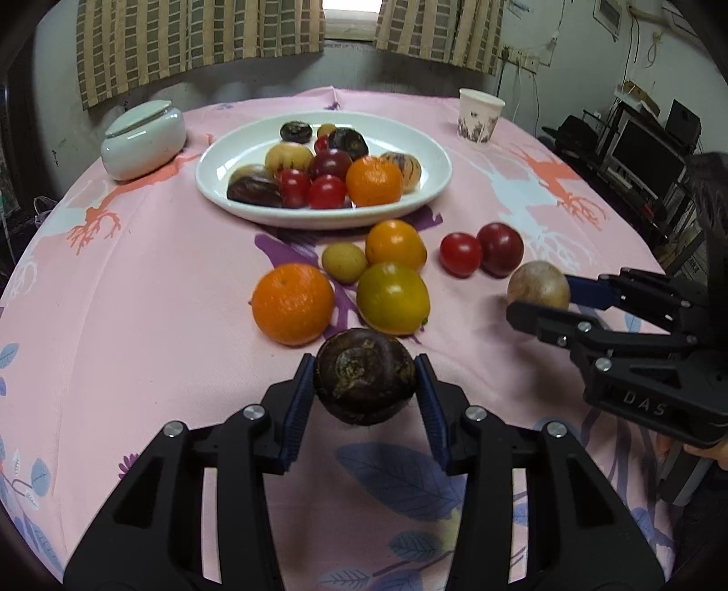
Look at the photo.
Between the point at [360, 346] and the point at [536, 380], the greater distance from the camera belongs to the point at [536, 380].
Between the point at [388, 214] and the point at [447, 500], the greater distance from the camera belongs to the point at [388, 214].
Between the point at [502, 441] and the point at [577, 401], the greater distance from the camera belongs to the point at [577, 401].
The Euclidean distance from the point at [447, 500] to the point at [388, 214] measures 181mm.
The z-distance from the camera to the point at [171, 392] is 123mm.
A string stretched from the point at [171, 392] to the point at [536, 380] would measure 221mm.
The 3D distance between the point at [577, 401] and the point at [502, 441] comes to 137mm.
